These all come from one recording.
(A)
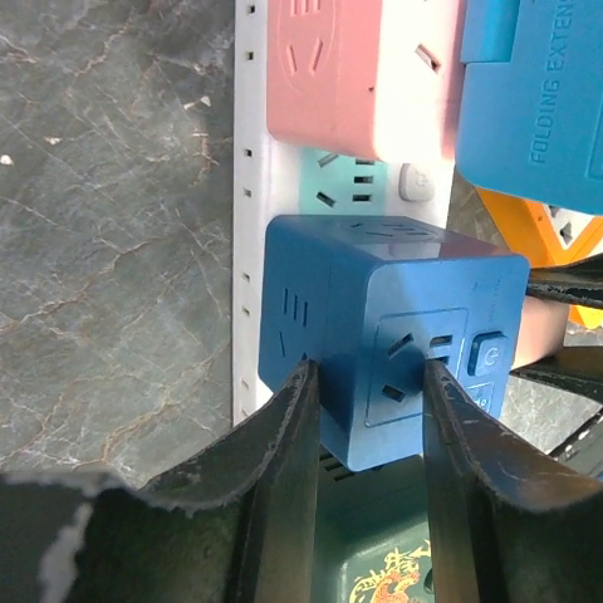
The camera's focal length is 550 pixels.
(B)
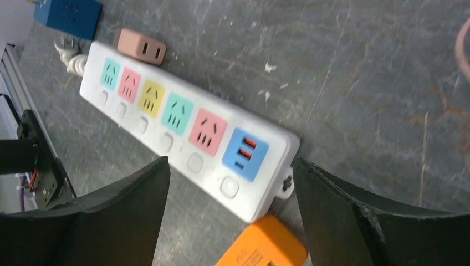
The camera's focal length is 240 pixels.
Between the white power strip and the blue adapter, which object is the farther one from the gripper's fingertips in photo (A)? white power strip
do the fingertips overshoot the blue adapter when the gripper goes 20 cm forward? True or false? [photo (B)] False.
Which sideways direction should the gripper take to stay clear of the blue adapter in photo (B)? right
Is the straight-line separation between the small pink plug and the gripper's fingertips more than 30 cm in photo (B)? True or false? False.
